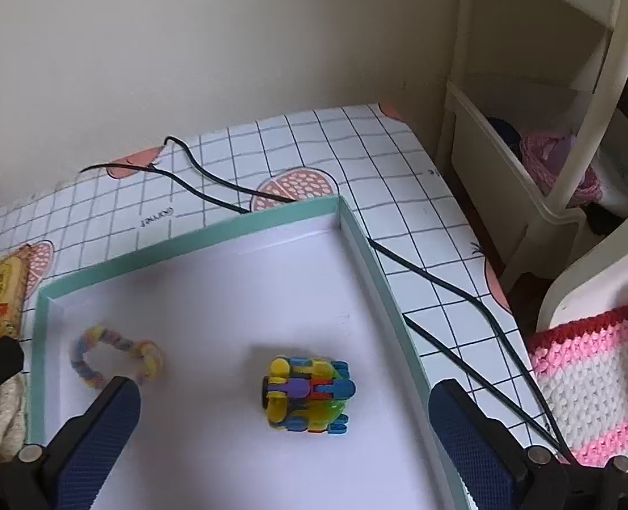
| farther one between pixel <75, 488> and pixel <382, 294> | pixel <382, 294> |
| sensor-to-pixel <23, 198> distance (cm) | 31 |
| est. distance pixel <137, 381> to pixel <359, 108> (cm) | 32 |
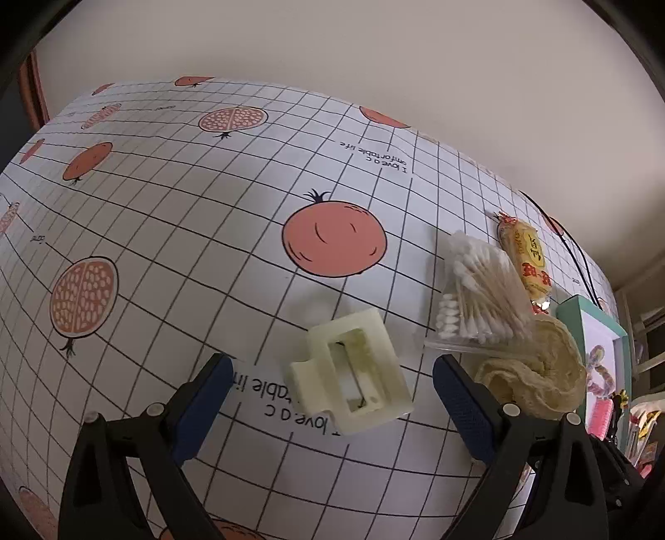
| farther one between pixel <255, 449> and pixel <478, 261> | pixel <478, 261> |
| sensor-to-pixel <396, 389> distance (cm) | 10 |
| est. distance pixel <255, 449> to pixel <493, 315> (cm) | 15 |
